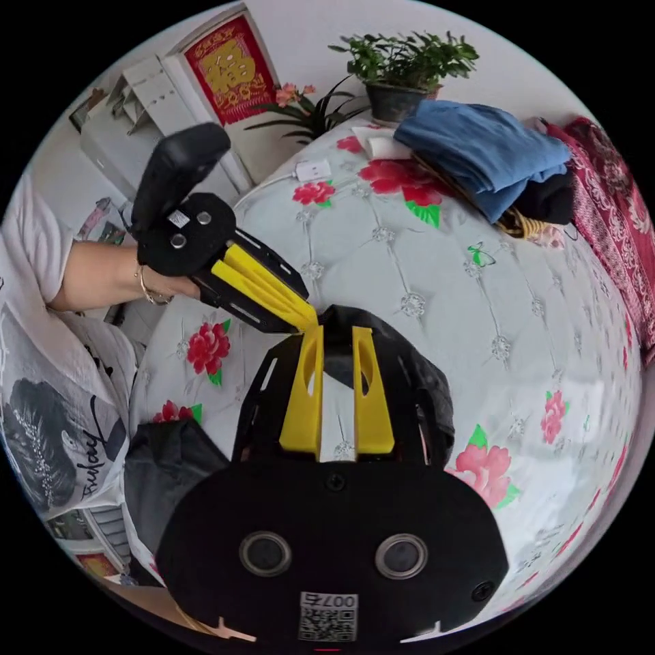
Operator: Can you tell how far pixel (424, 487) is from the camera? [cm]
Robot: It's 4.0 cm away.
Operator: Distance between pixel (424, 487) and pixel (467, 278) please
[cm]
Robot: Somewhere around 24.4 cm.
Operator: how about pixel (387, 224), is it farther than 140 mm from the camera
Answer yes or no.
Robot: Yes.
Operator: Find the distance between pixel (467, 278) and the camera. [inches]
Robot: Approximately 7.7 in.
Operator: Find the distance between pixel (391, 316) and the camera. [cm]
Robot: It's about 20.0 cm away.
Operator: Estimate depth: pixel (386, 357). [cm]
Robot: Roughly 9.1 cm from the viewpoint.
